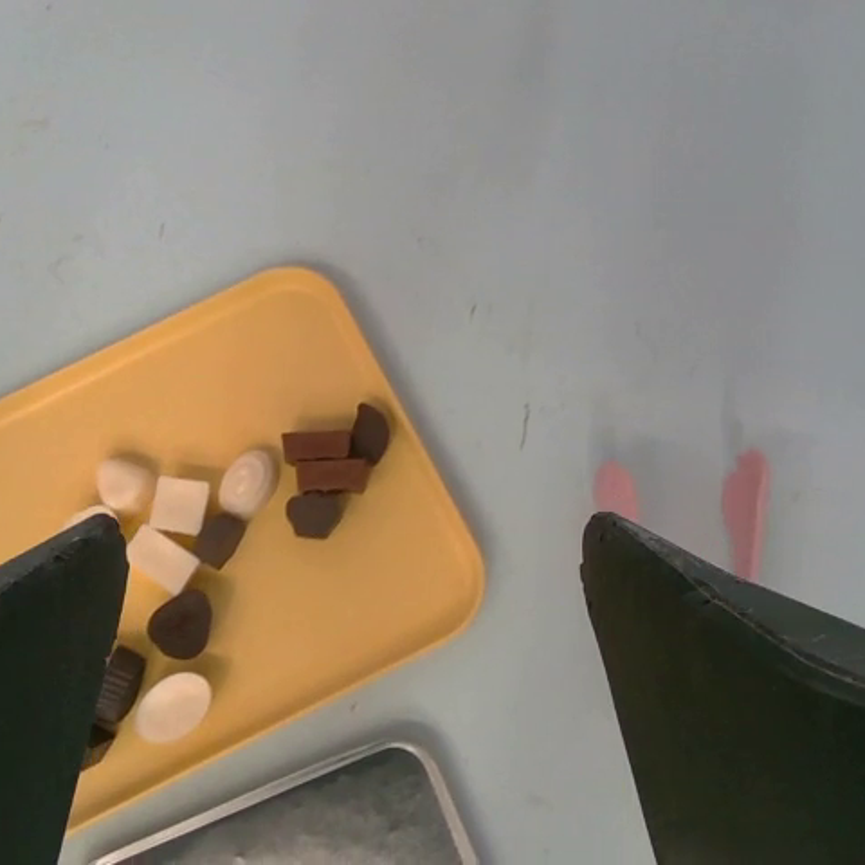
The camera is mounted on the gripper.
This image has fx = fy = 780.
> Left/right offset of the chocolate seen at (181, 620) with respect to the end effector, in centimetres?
left: 8.4 cm
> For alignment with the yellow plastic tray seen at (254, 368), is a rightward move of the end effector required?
nope
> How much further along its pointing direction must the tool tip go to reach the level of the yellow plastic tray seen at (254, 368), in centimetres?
21.9 cm
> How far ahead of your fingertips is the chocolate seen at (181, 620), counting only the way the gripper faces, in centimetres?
8.8 cm
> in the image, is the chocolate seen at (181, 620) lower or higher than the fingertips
lower
